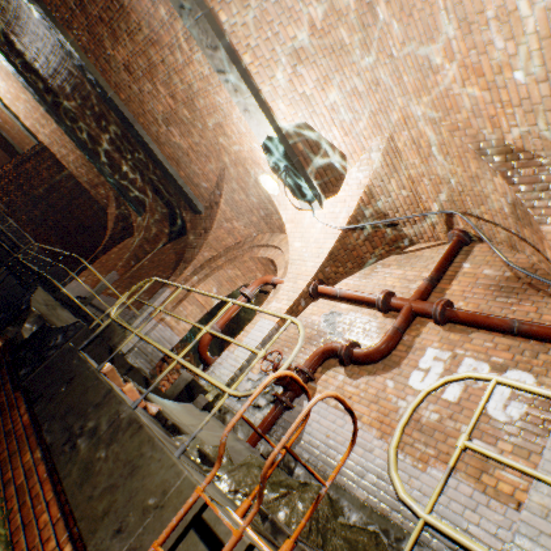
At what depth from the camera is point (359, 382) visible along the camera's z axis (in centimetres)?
555

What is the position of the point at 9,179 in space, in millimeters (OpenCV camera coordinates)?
(-10432, -3828, 17735)

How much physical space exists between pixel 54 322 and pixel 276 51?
679 centimetres

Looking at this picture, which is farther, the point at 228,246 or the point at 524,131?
the point at 228,246

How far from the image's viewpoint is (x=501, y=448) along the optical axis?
3894 millimetres

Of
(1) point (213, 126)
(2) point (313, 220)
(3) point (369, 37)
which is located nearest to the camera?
(3) point (369, 37)

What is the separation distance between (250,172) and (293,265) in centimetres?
251

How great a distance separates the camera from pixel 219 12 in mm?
6026

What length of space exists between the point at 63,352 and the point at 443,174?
5.63 m

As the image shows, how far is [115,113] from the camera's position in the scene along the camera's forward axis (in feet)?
35.0

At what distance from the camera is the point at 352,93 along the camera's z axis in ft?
19.0

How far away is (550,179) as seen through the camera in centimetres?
437

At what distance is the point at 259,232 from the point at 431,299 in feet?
19.7

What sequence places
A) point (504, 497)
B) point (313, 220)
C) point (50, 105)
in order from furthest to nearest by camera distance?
point (50, 105), point (313, 220), point (504, 497)

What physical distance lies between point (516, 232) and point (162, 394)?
5590mm

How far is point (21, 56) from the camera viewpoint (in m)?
12.9

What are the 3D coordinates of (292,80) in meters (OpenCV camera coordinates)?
(0.28, -2.92, 6.18)

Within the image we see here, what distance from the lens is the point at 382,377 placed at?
5381mm

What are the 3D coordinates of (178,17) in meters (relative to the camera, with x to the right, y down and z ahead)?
(-1.52, -4.15, 6.82)

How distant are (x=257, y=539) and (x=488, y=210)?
5026 mm

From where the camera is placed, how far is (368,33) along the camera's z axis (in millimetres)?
4985

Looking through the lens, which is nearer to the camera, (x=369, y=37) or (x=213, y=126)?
(x=369, y=37)

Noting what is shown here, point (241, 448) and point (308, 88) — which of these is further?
point (308, 88)
